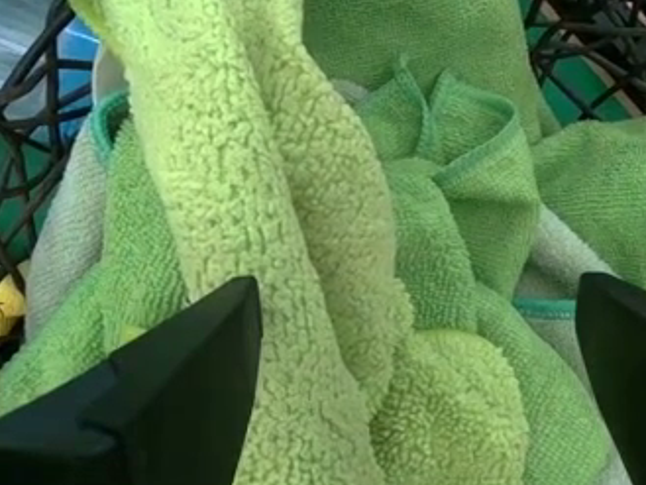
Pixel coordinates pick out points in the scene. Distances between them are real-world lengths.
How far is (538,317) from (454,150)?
0.067 metres

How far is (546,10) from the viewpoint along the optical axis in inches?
11.03

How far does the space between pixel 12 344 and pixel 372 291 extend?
0.476 feet

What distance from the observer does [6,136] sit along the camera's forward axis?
0.201 metres

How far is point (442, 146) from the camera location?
235 millimetres

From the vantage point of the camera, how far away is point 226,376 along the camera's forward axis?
8.8 centimetres

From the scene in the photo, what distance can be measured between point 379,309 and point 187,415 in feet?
0.258

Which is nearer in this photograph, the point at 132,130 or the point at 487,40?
the point at 132,130

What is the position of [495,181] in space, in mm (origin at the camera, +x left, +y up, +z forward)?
(-59, 21, 212)

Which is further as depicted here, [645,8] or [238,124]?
[645,8]

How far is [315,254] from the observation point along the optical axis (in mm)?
136

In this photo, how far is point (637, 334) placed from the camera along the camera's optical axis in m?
0.085

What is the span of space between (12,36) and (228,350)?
19.6 cm

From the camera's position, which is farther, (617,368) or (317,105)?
(317,105)

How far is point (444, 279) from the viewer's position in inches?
7.78

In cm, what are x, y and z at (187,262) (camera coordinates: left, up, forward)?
(2.5, -0.4, 12.2)

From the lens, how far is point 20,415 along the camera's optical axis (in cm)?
6.5
